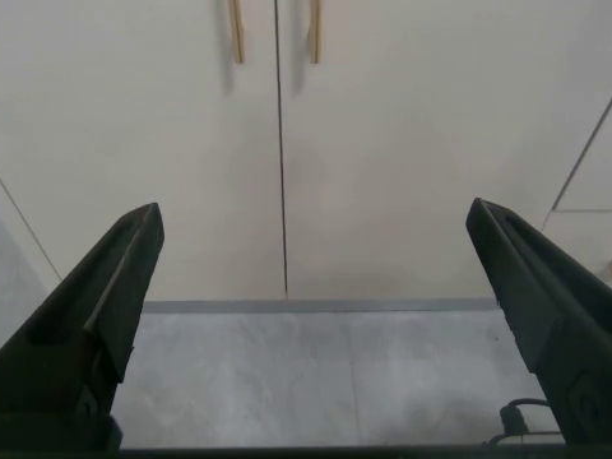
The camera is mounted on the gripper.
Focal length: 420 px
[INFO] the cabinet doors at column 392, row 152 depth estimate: 54.7 cm
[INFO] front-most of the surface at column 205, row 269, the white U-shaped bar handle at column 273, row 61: not found
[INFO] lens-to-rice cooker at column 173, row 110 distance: not in view
